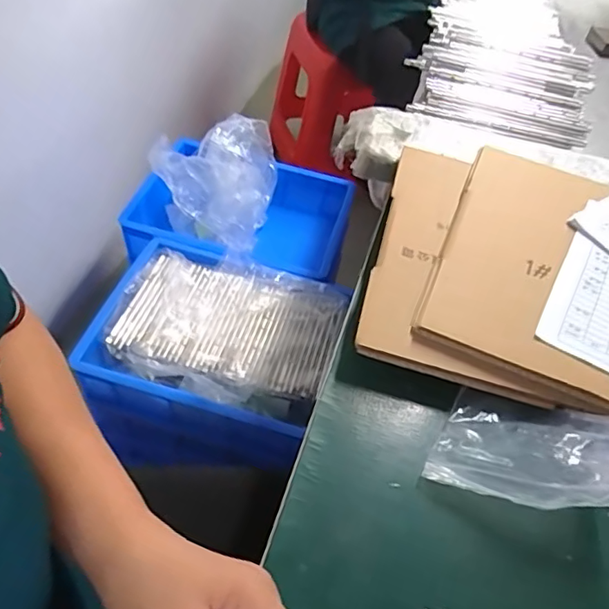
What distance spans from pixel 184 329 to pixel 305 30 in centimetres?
116.1

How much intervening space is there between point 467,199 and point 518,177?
6.8cm

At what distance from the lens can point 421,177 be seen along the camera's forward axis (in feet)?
1.91

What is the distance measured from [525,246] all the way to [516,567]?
28.2 cm

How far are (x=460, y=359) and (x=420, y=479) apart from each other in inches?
4.15

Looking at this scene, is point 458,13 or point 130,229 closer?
point 130,229

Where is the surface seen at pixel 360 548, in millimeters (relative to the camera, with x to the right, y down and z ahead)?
(38, 165, 360)

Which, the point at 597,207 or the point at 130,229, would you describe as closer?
the point at 597,207

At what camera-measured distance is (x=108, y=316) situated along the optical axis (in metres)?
0.89

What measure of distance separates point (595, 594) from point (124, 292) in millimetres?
777

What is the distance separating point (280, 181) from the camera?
123.4cm

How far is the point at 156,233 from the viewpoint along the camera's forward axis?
3.343 ft

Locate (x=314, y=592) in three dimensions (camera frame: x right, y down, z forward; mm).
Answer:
(6, 183, 340)

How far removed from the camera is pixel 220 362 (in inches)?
32.80

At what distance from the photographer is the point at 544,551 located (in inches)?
14.72

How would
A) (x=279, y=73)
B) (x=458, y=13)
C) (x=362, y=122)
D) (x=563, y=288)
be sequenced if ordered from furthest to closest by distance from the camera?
(x=279, y=73), (x=458, y=13), (x=362, y=122), (x=563, y=288)

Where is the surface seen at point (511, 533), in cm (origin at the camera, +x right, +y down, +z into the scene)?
(14.6, 16.2, 37.7)

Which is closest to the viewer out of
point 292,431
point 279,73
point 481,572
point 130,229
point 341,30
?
point 481,572

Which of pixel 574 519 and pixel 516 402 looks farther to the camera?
pixel 516 402

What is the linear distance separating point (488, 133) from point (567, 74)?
0.16 meters

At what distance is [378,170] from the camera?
623mm

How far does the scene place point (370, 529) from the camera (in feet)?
1.21

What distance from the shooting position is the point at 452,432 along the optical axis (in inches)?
16.69
